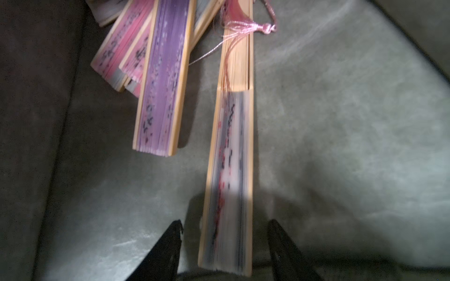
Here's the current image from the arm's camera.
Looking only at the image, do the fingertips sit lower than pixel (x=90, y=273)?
no
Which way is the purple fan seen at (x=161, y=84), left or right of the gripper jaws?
left
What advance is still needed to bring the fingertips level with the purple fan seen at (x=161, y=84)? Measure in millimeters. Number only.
42
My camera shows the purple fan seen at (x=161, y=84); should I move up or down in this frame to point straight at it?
up
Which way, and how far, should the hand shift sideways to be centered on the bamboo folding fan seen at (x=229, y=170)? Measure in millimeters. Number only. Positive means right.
3
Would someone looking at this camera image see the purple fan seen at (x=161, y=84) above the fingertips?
yes
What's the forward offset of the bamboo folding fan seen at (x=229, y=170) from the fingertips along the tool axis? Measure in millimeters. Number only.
17
